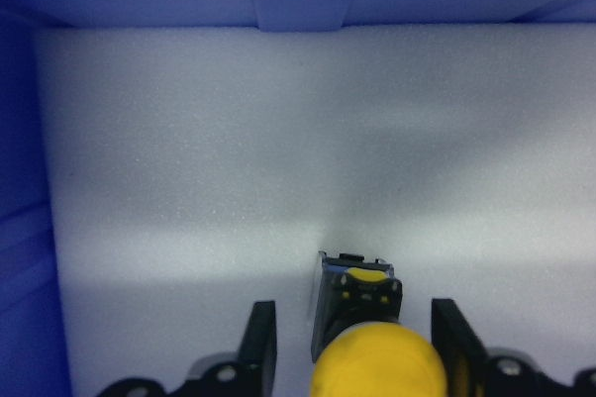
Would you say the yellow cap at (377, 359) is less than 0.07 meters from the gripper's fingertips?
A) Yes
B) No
A
